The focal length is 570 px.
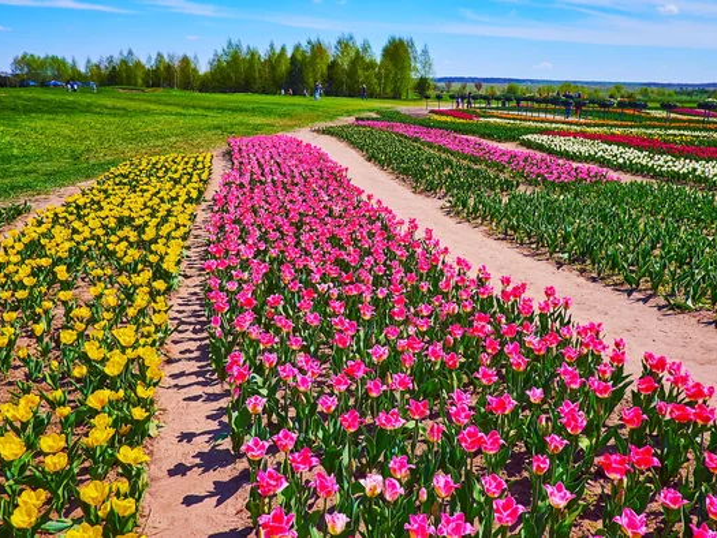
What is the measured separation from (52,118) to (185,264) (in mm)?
31843

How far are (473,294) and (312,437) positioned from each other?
127 inches

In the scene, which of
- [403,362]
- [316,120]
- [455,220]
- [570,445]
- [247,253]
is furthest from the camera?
[316,120]

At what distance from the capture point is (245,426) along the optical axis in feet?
13.9

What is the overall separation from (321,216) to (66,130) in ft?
85.2

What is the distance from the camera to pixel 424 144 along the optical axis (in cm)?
2452

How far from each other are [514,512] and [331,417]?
68.8 inches

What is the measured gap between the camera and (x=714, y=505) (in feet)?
8.85

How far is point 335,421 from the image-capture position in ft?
13.4

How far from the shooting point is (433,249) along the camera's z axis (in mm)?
8939

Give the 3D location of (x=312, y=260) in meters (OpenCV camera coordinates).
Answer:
(-0.64, -0.12, 7.81)

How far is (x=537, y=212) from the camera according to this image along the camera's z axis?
11.6 metres

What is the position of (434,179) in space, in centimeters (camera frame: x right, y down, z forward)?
(223, -261, 1644)

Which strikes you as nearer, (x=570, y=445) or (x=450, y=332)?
(x=570, y=445)

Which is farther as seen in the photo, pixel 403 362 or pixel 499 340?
pixel 499 340

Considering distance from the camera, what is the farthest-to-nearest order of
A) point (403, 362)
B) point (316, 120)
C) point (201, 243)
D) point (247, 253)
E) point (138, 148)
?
point (316, 120) → point (138, 148) → point (201, 243) → point (247, 253) → point (403, 362)

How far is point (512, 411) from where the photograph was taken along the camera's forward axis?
14.1 ft

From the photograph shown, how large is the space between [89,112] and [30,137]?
41.7ft

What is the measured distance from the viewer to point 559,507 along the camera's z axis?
2865 millimetres

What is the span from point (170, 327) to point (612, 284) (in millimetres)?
6197

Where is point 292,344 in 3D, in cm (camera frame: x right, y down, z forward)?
(-56, 65, 490)

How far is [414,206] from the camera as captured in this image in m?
13.8

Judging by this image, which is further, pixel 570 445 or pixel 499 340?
pixel 499 340
